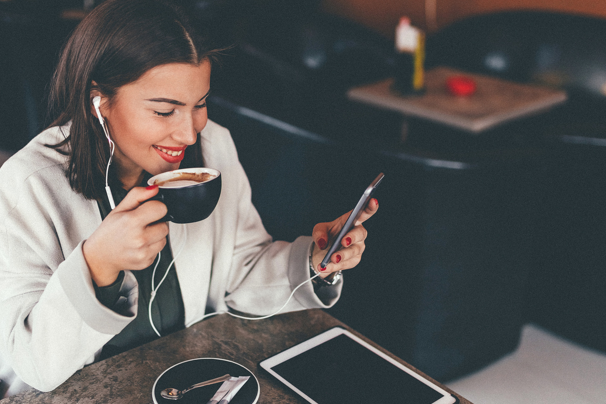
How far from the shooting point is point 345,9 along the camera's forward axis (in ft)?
15.1

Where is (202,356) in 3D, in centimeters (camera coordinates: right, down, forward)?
(-16, 25, 99)

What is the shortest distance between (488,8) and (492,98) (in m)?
1.43

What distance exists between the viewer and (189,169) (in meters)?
1.03

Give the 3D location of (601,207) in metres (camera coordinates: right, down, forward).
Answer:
(1.01, 0.02, 2.14)

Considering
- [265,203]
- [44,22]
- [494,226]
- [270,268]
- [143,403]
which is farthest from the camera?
[44,22]

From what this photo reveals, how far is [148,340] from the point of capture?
3.90 ft

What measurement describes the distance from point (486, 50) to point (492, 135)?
65 centimetres

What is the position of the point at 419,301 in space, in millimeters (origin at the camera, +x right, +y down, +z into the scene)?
(348, 298, 1879)

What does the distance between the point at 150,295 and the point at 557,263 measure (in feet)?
5.48

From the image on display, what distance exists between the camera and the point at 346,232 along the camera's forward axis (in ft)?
3.29

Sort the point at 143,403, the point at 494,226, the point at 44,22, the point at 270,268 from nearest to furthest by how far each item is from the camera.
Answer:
the point at 143,403, the point at 270,268, the point at 494,226, the point at 44,22

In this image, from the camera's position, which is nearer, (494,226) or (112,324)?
(112,324)

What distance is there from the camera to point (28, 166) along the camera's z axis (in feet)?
3.33

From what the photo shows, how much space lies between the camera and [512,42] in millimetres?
3352

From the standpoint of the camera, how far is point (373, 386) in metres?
0.92

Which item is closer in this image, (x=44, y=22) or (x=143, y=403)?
(x=143, y=403)

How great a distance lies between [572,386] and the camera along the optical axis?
2135 millimetres

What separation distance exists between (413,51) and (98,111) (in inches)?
74.6

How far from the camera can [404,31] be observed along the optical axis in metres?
2.64

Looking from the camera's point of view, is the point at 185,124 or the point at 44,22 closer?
the point at 185,124

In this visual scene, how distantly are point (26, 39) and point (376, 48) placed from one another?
6.52ft

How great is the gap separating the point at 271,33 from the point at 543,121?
6.15 ft
